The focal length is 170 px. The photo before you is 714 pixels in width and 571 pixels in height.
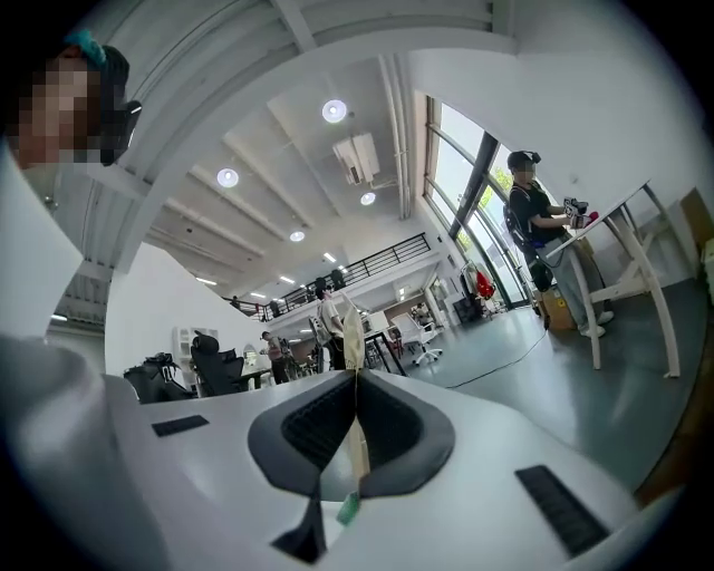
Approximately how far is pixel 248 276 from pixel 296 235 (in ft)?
14.548

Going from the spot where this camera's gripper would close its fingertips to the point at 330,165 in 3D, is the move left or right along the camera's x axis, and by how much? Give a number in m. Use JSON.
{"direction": "left", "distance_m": 0.884}

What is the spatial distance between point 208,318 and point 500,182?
6.389 m

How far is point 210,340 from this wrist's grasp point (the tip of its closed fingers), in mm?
1630

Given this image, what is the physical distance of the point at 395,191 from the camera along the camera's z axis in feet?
19.804

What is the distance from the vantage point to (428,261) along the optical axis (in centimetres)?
572.2

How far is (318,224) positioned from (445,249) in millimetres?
5476

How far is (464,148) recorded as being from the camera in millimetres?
2365

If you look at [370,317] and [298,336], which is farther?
[298,336]

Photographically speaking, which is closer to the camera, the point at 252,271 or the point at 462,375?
the point at 462,375

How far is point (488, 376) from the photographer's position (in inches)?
45.91

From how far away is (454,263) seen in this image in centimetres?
466.6

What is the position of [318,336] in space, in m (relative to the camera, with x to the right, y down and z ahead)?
(-0.515, 0.634, 2.090)

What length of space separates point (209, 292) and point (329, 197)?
5.086 metres

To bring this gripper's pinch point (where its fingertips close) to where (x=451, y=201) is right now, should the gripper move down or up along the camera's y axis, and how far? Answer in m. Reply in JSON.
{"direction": "up", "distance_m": 2.325}

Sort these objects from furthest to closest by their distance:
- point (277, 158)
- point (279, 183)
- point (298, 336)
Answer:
point (298, 336)
point (279, 183)
point (277, 158)

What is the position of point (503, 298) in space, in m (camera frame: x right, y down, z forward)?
(3.227, 0.252, 3.069)

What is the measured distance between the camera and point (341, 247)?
7.229 m

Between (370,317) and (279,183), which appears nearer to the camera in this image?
(370,317)

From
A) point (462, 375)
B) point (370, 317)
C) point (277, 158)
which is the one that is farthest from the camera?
point (277, 158)

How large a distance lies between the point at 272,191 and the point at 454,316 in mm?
7580

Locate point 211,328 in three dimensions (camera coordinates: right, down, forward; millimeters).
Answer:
(-3347, 944, 3064)

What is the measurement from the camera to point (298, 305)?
7317 mm

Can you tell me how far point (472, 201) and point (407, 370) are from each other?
3.589 metres

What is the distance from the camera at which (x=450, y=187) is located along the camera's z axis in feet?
11.780

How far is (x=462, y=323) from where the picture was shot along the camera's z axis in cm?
459.6

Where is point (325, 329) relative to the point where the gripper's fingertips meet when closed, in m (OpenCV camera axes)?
(-0.425, 0.499, 2.017)
